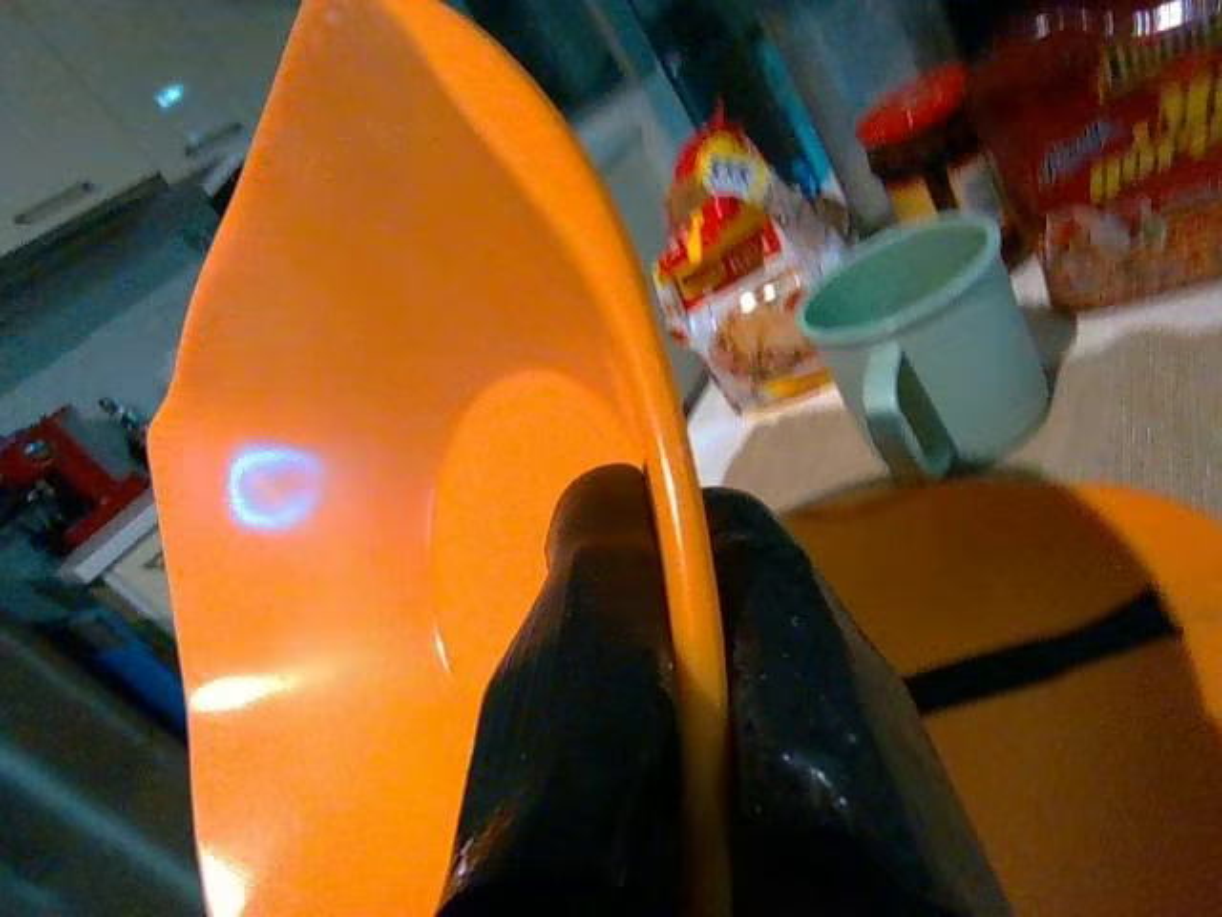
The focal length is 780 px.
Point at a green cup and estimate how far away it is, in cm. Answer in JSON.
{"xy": [919, 329], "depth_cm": 27.4}
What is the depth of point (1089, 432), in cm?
28.5
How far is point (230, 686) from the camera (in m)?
0.201
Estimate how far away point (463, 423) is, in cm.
17.0
